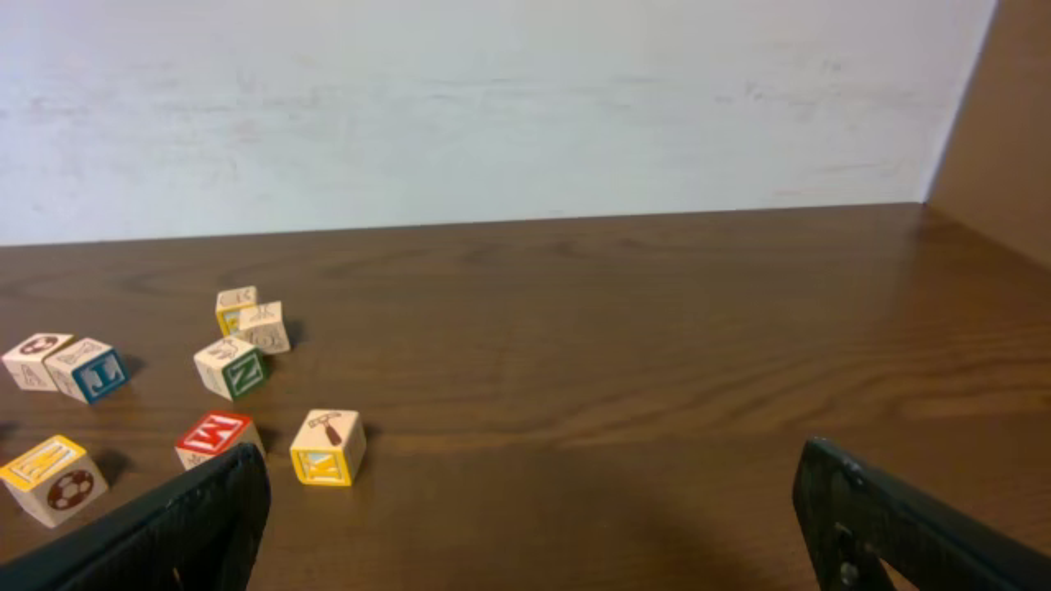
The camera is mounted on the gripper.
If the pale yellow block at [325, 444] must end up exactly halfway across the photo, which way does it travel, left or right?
Right.
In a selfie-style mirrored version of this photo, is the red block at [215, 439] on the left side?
No.
